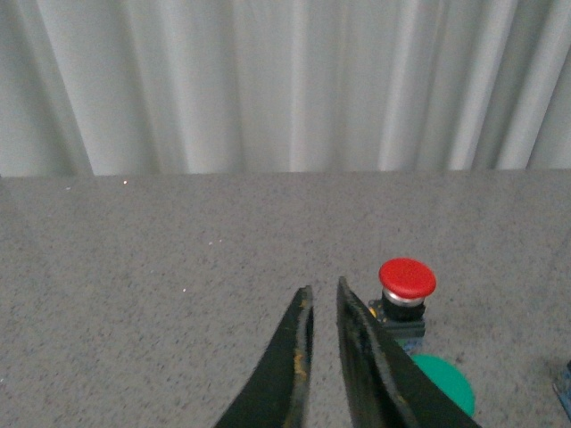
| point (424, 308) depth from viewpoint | 24 centimetres |
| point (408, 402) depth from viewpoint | 6 centimetres |
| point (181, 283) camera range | 35 centimetres |
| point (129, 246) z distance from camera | 41 centimetres |
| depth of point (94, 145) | 54 centimetres |
